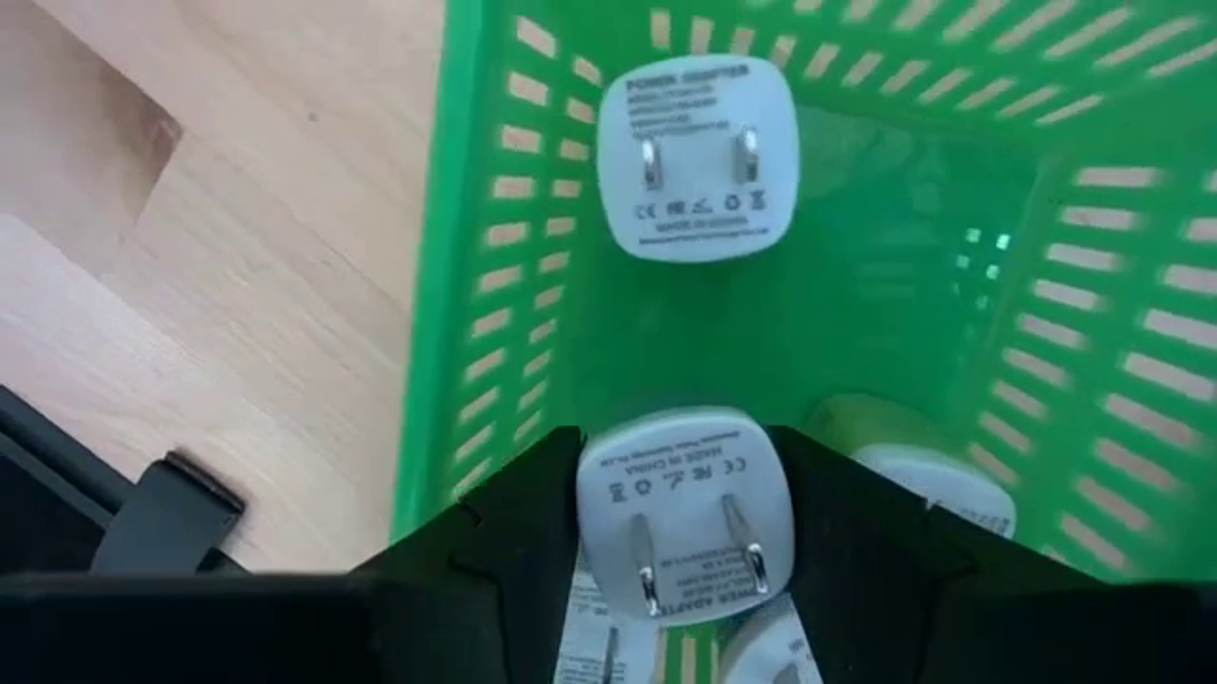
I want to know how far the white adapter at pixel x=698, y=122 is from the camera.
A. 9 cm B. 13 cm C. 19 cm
A
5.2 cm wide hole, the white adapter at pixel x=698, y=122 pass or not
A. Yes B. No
A
